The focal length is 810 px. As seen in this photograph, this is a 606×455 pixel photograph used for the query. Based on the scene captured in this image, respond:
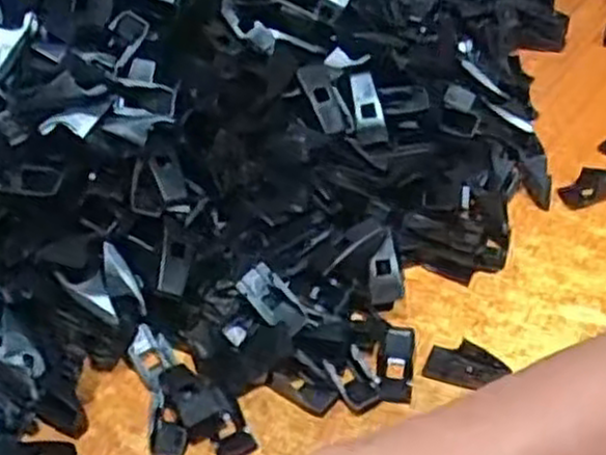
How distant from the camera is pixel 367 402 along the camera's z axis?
15.44 inches

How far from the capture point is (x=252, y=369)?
403 millimetres

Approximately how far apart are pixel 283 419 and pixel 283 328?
0.139 feet

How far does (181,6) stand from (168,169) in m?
0.092

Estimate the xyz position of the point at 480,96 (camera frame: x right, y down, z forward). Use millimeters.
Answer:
(115, -85, 512)

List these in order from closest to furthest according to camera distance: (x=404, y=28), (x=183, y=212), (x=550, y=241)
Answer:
(x=183, y=212) → (x=550, y=241) → (x=404, y=28)

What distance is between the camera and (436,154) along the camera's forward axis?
0.470m

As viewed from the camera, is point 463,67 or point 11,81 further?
point 463,67

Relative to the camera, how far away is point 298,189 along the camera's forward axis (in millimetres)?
438

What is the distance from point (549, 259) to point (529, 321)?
0.155 ft

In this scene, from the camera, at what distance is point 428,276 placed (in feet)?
1.460

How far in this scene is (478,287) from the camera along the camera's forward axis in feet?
1.436

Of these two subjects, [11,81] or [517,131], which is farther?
[517,131]

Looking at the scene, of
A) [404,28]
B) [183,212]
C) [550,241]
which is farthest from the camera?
[404,28]

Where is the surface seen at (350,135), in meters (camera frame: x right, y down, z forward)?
(0.027, -0.052, 0.453)

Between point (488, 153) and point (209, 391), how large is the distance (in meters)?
0.221

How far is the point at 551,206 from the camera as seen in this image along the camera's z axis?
47.8 centimetres

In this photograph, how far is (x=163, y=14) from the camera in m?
0.438

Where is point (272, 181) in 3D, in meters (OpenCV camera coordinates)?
(-0.016, -0.025, 0.434)

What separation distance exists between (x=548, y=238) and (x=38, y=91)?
28.6cm

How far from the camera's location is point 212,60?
0.442 meters

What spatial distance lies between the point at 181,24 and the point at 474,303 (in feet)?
0.719
